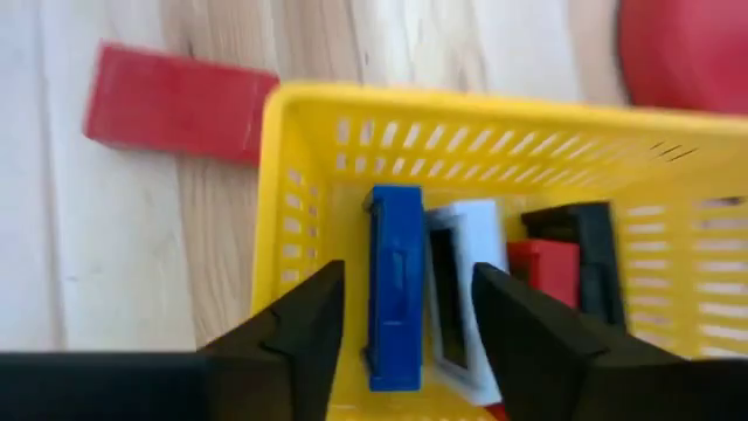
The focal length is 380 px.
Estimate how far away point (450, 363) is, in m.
0.13
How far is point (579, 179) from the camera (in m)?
0.14
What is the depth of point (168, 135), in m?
0.13
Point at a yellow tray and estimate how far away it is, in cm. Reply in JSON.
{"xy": [535, 153], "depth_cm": 12.3}
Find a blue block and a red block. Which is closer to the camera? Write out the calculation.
Blue block: at (393, 204), depth ≈ 11.0 cm
Red block: at (175, 104), depth ≈ 13.2 cm
Depths: 11.0 < 13.2
Closer to the camera: blue block
